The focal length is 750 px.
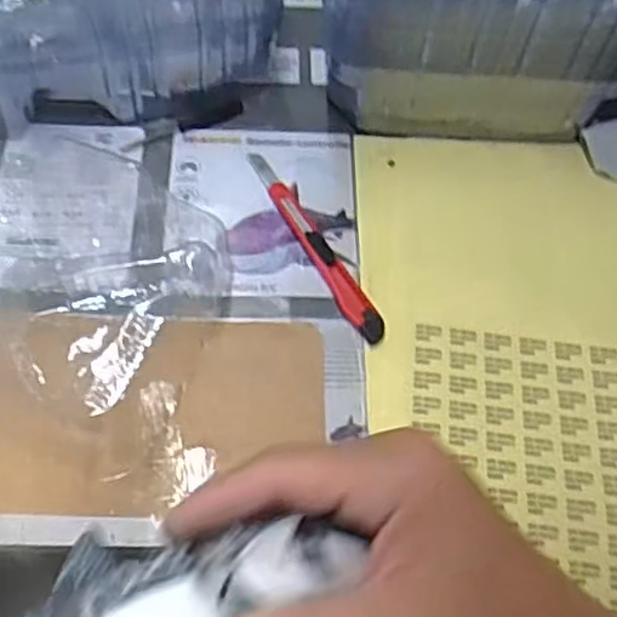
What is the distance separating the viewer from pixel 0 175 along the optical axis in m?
0.465

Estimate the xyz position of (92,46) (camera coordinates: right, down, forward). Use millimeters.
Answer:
(-131, -159, 445)

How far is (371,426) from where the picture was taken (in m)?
0.407

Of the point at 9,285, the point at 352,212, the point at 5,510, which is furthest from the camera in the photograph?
the point at 352,212

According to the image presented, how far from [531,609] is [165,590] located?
11.2cm

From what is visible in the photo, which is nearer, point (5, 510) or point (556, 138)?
point (5, 510)

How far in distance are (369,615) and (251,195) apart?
0.303m

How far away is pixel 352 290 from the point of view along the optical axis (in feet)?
1.452

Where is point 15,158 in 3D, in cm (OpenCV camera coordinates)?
(-19.0, -9.7, 47.3)

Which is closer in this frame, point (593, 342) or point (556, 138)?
point (593, 342)

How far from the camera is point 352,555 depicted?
0.800ft

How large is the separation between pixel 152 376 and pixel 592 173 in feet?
1.033

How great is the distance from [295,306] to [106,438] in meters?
0.129

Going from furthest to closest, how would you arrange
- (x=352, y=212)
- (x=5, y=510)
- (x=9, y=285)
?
(x=352, y=212)
(x=9, y=285)
(x=5, y=510)

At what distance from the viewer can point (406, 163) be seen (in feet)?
1.646

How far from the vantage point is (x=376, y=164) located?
498 millimetres

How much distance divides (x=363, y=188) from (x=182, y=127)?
12.9cm

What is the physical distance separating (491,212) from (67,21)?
0.946ft

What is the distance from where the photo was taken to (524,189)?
0.501 meters

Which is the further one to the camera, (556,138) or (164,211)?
(556,138)

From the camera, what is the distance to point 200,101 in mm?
503

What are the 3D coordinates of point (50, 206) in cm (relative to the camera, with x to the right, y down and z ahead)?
(-16.2, -6.4, 46.0)

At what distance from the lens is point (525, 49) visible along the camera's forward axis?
17.31 inches
